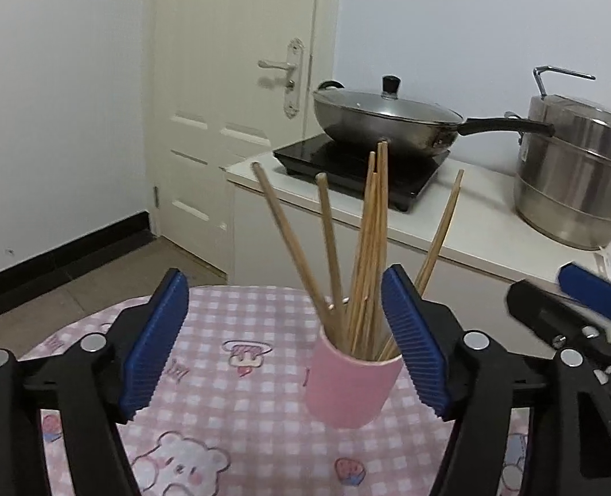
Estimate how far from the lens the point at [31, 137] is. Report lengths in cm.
107 cm

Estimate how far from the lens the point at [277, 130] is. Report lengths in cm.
113 cm

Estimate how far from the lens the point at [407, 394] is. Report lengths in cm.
35 cm

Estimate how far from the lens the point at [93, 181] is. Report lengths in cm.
142 cm

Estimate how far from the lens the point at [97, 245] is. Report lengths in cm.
155 cm

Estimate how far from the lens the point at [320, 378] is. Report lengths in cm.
29 cm

